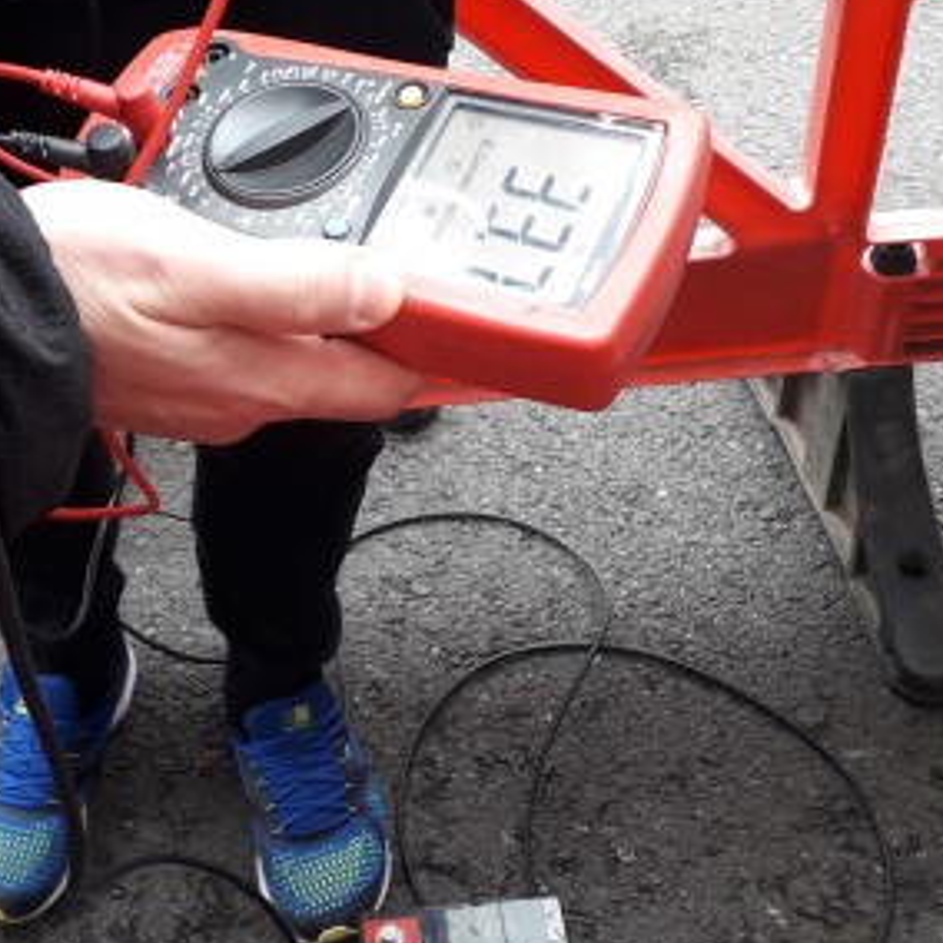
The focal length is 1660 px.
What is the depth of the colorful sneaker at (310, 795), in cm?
145.0
